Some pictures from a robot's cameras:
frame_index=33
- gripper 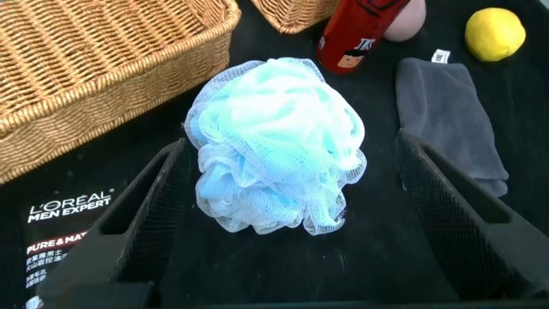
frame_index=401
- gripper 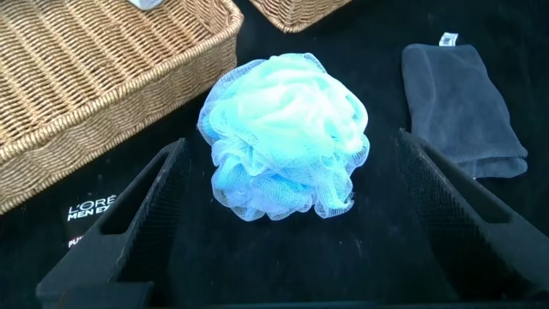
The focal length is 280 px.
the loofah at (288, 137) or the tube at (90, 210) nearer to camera loofah
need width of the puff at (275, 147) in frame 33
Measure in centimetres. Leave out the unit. 12.4
